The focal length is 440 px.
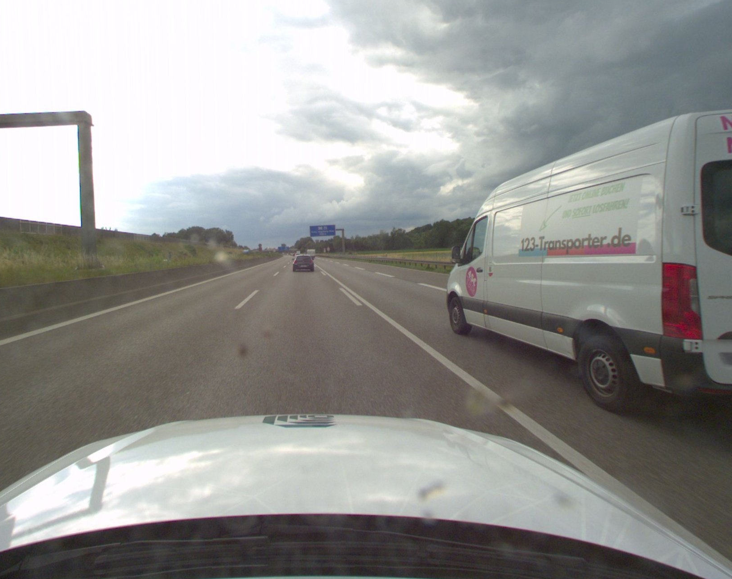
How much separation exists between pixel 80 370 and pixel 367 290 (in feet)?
41.7

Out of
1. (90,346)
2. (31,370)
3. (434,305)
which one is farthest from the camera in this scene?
(434,305)

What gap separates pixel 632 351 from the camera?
14.1ft

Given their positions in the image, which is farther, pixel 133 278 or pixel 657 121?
pixel 133 278

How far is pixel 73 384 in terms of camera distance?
4.75 m

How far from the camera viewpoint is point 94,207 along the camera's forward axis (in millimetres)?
15571

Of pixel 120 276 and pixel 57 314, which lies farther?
pixel 120 276

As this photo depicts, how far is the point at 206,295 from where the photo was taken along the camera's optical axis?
15.6 metres

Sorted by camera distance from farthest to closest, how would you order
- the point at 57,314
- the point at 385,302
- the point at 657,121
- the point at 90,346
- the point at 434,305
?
1. the point at 385,302
2. the point at 434,305
3. the point at 57,314
4. the point at 90,346
5. the point at 657,121

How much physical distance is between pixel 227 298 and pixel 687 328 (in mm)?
12913

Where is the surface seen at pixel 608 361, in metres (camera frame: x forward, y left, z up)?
(4.58, -2.18, -0.63)

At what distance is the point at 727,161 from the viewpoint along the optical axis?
3.44 m

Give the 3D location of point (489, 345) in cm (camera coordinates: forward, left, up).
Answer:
(735, -183, -82)

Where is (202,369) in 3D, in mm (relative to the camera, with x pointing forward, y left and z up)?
(5587, 2198, -1053)

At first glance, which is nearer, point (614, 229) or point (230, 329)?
point (614, 229)

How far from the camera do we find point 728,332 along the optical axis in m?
3.43

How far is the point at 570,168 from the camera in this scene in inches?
205

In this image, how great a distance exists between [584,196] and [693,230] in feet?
4.41

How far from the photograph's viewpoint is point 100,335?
7773mm

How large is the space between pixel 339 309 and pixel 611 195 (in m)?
8.09

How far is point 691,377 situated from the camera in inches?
145

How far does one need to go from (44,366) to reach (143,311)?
19.4 ft

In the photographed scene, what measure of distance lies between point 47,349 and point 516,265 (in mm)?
7388
